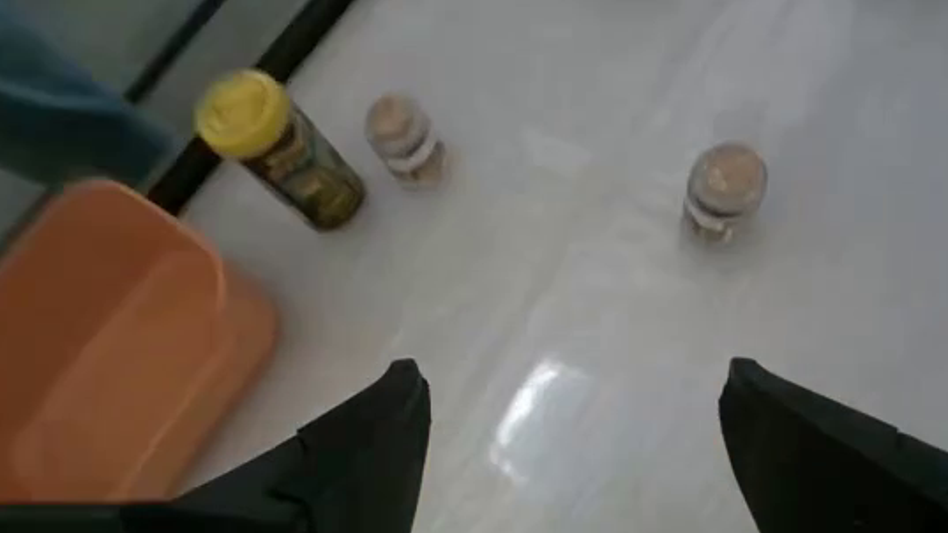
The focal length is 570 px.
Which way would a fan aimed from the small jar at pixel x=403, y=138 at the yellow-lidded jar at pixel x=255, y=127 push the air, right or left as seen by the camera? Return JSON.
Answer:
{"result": "left"}
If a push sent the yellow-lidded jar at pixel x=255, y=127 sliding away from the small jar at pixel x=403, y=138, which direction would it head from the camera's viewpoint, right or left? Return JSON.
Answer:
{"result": "left"}
